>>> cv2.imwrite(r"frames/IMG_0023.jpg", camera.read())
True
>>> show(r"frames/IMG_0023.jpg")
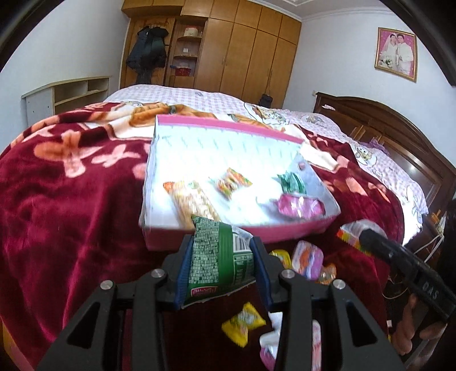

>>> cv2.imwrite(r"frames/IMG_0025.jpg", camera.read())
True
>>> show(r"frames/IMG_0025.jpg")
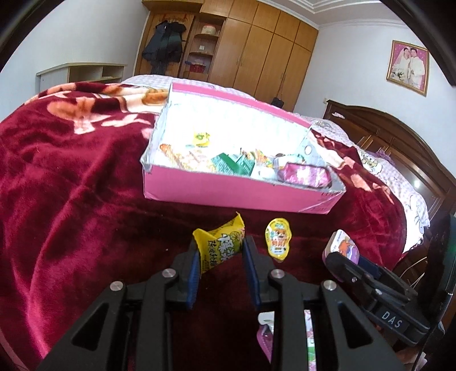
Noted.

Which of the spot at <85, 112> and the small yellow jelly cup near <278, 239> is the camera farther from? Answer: Of the spot at <85, 112> and the small yellow jelly cup near <278, 239>, the one sitting further away is the spot at <85, 112>.
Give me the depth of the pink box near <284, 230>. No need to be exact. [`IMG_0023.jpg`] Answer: The distance from the camera to the pink box near <284, 230> is 8 in.
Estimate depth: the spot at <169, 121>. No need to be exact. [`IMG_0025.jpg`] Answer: The camera's distance to the spot at <169, 121> comes out to 11 in.
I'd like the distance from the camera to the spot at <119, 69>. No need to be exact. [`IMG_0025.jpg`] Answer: The z-distance from the camera to the spot at <119, 69> is 54 in.
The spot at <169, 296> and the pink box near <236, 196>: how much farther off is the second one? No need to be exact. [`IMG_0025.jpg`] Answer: The additional distance from the camera to the pink box near <236, 196>, beyond the spot at <169, 296>, is 5 in.
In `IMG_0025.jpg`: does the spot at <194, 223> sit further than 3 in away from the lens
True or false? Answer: true
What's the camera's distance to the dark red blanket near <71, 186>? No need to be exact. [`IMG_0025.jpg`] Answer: Along the camera's viewing axis, the dark red blanket near <71, 186> is 5 in out.
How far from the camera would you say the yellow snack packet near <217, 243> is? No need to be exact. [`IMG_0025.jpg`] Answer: The camera is separated from the yellow snack packet near <217, 243> by 4 in.
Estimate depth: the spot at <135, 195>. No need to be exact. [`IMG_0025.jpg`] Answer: Measured from the camera, the spot at <135, 195> is 7 in away.
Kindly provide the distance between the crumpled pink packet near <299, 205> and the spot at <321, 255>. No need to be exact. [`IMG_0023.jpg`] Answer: The crumpled pink packet near <299, 205> and the spot at <321, 255> are 4 in apart.
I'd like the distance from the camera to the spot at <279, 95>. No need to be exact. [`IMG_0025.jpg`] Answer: By my estimate, the spot at <279, 95> is 101 in from the camera.
